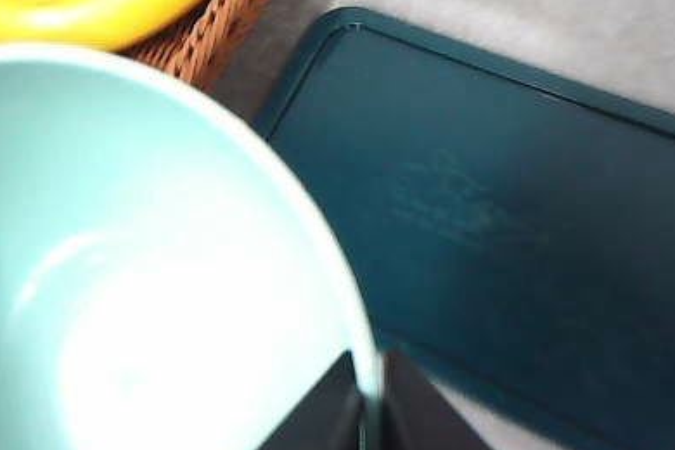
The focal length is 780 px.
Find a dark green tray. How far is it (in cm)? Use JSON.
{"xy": [584, 251], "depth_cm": 35.9}
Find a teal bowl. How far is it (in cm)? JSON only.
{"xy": [75, 286], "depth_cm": 17.7}
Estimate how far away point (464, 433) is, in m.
0.09
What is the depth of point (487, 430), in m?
0.34
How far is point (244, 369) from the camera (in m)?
0.17
